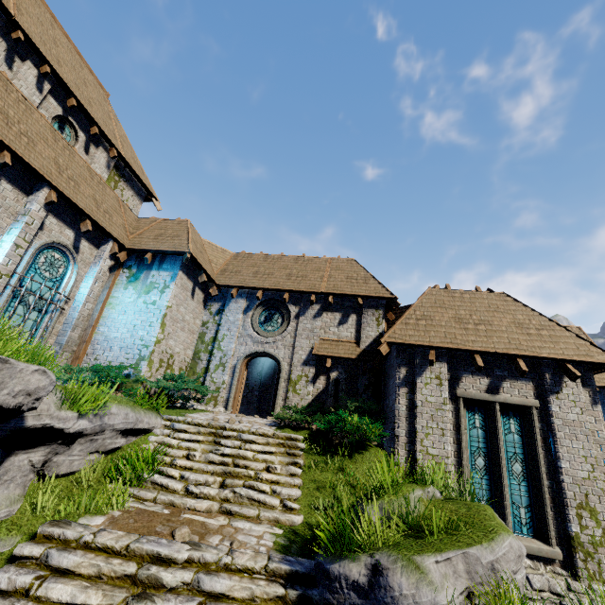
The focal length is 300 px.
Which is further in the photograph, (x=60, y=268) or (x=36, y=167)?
(x=60, y=268)

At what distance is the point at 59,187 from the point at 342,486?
12755 millimetres

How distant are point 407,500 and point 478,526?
3.66ft

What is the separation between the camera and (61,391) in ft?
21.0

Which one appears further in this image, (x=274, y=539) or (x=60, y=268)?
(x=60, y=268)

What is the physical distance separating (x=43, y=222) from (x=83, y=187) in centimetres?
256

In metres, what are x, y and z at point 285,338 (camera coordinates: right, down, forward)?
(-0.77, 1.70, 14.16)

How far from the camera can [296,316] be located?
14.6 metres

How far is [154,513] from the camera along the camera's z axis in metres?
6.14

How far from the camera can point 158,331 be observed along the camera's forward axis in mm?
11898

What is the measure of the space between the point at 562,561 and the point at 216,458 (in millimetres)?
9347

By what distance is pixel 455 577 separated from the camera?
404 centimetres

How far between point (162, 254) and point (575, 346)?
15682 mm

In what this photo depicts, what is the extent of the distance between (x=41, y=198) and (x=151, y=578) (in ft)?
35.5

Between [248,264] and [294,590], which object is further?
[248,264]

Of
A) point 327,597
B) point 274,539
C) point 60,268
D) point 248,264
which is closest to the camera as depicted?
point 327,597

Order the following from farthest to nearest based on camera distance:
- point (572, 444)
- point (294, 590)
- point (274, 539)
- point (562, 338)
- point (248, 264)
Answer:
1. point (248, 264)
2. point (562, 338)
3. point (572, 444)
4. point (274, 539)
5. point (294, 590)

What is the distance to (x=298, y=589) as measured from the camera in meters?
4.73

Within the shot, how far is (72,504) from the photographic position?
5754 mm

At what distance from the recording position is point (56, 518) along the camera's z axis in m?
5.57

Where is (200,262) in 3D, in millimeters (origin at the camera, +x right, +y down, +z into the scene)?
(-4685, -1852, 13945)

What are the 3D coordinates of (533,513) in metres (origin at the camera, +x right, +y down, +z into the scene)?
(6.39, 5.84, 8.36)

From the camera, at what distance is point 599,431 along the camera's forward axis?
347 inches
